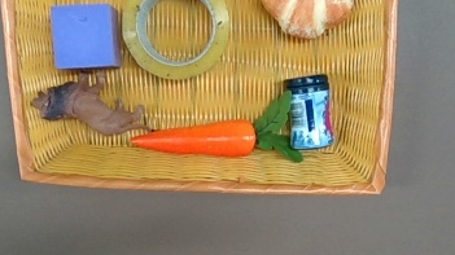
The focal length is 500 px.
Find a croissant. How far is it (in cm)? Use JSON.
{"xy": [309, 4], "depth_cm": 51.2}
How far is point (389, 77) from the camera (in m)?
0.516
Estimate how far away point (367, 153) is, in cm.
55.5
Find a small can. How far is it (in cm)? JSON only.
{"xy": [311, 126], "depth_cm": 54.1}
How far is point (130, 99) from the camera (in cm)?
58.2
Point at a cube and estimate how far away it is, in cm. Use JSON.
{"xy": [83, 29], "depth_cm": 50.6}
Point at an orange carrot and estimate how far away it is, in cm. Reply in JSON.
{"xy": [227, 139], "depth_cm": 55.8}
